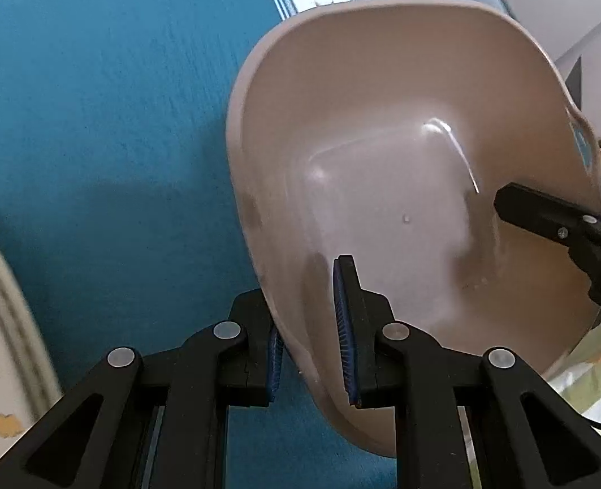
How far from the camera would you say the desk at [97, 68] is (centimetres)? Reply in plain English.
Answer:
The desk at [97, 68] sits 17.2 cm from the camera.
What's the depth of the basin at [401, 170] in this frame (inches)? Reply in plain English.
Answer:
The camera sees the basin at [401, 170] at a depth of 6.8 in.
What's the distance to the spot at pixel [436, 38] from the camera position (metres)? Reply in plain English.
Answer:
The distance between the lens and the spot at pixel [436, 38] is 0.126 m.
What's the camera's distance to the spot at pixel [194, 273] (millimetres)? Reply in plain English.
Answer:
The estimated depth of the spot at pixel [194, 273] from the camera is 167 mm.
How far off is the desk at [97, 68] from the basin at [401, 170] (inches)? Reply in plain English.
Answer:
The Euclidean distance from the basin at [401, 170] to the desk at [97, 68] measures 7.7 in.
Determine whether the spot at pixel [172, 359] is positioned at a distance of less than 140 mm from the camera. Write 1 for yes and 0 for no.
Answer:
1
